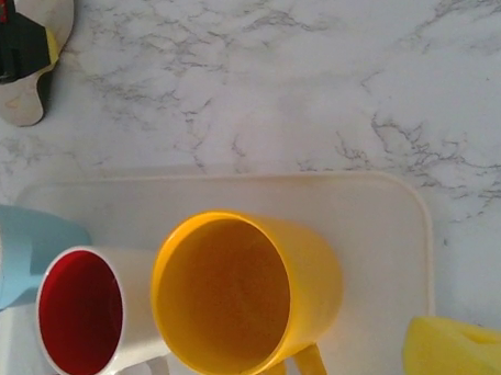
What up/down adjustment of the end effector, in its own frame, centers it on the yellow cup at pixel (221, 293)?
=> Down by 4.7 in
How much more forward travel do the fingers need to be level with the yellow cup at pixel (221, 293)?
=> Roughly 6.1 in
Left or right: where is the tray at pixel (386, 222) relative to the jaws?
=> Right
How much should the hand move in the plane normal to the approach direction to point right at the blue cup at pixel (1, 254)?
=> Left by 5.2 in, down by 4.2 in
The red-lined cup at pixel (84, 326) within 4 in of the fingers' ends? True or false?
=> False
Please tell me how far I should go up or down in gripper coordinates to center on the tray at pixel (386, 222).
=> Down by 2.6 in
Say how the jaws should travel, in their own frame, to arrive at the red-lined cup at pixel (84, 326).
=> Left by 3.2 in, down by 6.7 in, forward by 6.9 in
